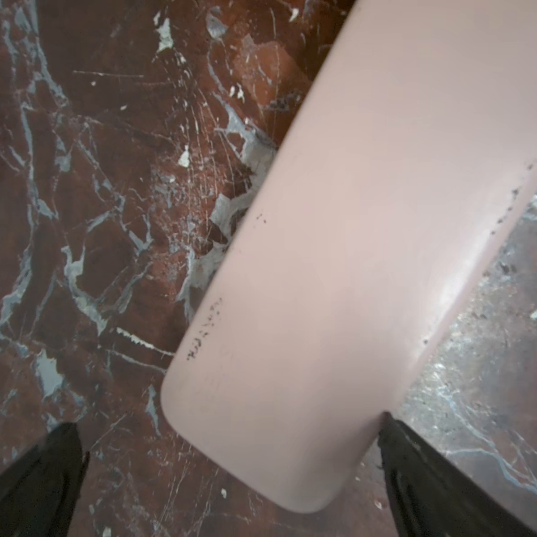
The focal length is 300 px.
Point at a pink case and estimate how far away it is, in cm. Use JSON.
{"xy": [453, 94], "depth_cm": 8.4}
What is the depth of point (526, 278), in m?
0.11
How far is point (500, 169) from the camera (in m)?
0.08
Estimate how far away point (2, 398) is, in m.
0.16
